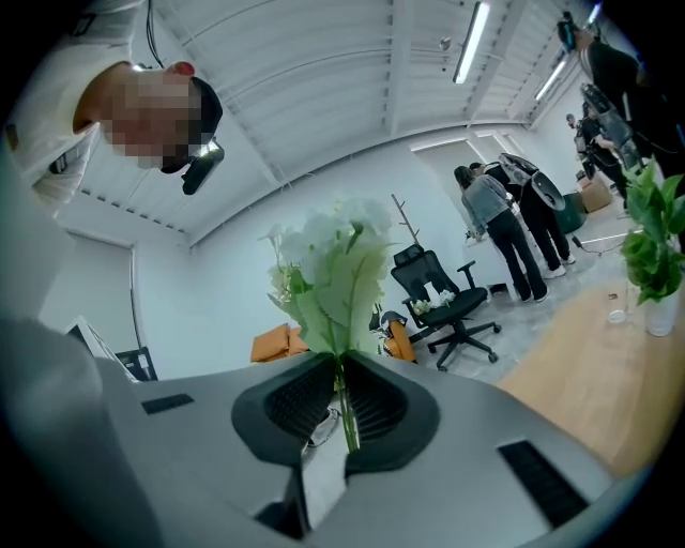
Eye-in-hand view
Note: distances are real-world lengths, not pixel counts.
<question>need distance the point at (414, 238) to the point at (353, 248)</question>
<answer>1.93 metres</answer>
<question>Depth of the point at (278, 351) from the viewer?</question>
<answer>1.64 metres</answer>
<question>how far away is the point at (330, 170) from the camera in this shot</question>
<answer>2.25 metres</answer>
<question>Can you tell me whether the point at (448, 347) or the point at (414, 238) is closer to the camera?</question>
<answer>the point at (448, 347)</answer>
